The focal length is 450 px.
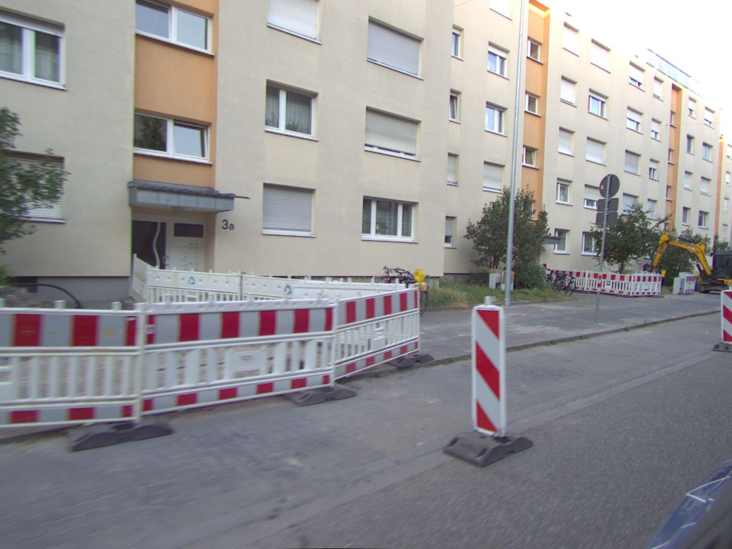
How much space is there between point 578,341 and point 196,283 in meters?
7.82

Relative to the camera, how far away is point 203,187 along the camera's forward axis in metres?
11.7

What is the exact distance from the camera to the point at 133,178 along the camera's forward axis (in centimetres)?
1062

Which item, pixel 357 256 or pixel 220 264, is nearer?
pixel 220 264

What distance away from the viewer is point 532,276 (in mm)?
19579

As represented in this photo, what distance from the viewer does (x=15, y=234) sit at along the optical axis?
317 inches

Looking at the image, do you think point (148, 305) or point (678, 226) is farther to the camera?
point (678, 226)

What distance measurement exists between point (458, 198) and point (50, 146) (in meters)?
16.1

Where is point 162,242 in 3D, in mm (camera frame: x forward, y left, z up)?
(11532, 5315, 802)

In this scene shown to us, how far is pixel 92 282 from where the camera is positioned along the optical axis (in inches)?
394

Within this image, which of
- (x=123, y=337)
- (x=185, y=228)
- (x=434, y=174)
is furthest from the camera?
(x=434, y=174)

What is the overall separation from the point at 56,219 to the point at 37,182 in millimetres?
2126

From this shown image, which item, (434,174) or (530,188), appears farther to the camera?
(530,188)

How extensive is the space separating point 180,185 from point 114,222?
1.88 meters

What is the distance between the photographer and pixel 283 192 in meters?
13.0

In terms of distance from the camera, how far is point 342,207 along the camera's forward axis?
14.1 meters

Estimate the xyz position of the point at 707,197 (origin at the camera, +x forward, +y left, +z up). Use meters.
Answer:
(39.86, -28.39, 6.18)

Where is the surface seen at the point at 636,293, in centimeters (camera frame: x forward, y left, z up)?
(2191, -1245, -81)

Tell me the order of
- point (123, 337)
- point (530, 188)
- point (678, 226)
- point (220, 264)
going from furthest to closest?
point (678, 226) → point (530, 188) → point (220, 264) → point (123, 337)

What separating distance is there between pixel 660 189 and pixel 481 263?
70.7ft

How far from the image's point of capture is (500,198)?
1983cm

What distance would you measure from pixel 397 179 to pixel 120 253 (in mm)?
8934

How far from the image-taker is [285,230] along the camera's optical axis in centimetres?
1315
